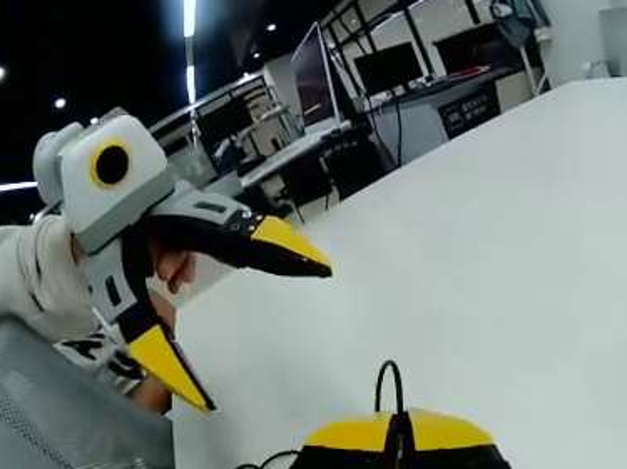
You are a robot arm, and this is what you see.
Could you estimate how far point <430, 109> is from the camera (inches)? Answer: 77.7 in
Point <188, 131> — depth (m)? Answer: 5.299 m
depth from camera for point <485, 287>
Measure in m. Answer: 0.246 m
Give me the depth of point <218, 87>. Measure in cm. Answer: 548.5 cm
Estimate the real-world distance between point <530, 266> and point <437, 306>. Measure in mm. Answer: 82 mm
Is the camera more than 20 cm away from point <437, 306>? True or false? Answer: true
